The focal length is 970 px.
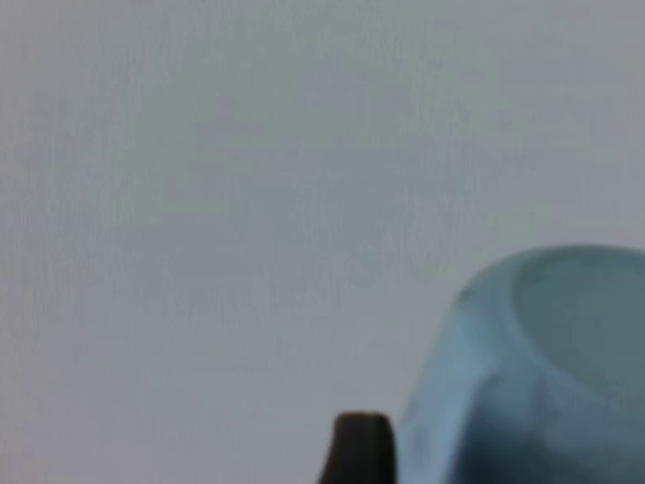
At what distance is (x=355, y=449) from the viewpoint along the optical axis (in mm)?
107

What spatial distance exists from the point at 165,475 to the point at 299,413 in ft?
0.25

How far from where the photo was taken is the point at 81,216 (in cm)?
45.5

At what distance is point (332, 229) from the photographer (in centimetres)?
43.6

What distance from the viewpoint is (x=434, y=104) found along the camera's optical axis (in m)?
0.42

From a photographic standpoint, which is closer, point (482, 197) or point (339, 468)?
point (339, 468)

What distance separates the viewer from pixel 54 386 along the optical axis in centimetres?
47.8

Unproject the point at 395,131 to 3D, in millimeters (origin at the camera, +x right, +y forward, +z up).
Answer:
(32, 421, 48)

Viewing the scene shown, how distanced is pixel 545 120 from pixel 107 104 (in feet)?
0.64

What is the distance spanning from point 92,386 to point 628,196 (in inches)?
10.38

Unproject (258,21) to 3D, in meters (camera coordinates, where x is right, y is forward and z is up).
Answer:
(-0.028, 0.419, 0.096)

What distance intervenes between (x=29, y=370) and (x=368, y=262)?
0.18m

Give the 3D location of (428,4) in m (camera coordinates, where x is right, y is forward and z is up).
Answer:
(0.044, 0.408, 0.100)

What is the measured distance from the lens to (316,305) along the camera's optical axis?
445 mm

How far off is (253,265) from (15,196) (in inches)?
4.69

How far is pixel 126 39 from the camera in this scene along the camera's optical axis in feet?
1.41

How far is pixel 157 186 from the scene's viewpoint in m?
0.45

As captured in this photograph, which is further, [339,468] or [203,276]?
[203,276]

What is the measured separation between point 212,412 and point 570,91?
0.22 meters

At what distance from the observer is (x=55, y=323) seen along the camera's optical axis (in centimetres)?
47.0
